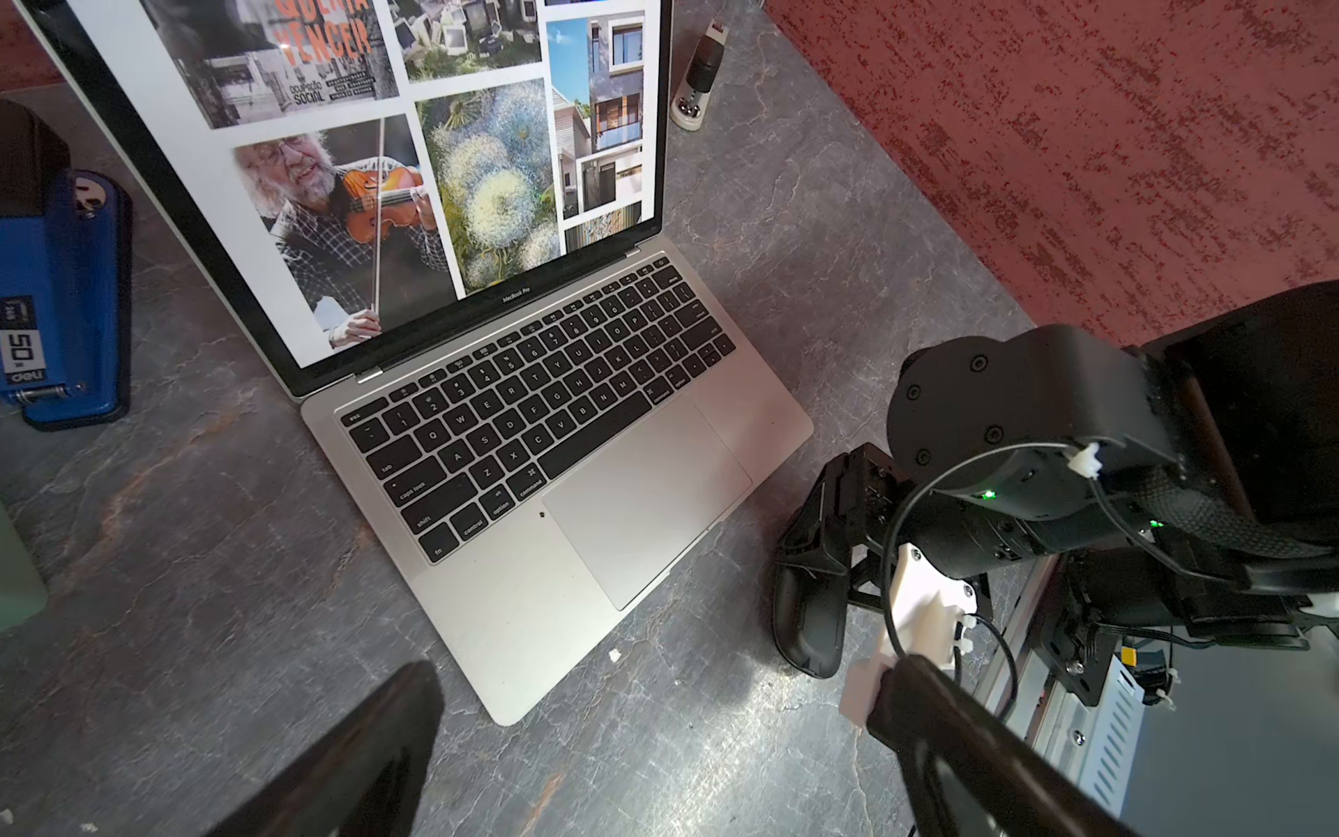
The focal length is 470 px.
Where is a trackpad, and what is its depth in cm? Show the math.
Location: (644, 498)
Opposite edges: (578, 554), (723, 444)
Size in the image = √((723 - 578)² + (554 - 444)²) = 182 px
Actual size ≈ 13.2 cm
Distance from the camera = focal length · actual size / size in the image = 470 · 13.2 / 182 = 34.1 cm
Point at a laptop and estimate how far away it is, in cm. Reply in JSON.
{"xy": [397, 167], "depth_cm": 25.0}
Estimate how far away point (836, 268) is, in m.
0.509
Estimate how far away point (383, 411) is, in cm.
29.2
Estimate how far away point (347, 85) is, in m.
0.218
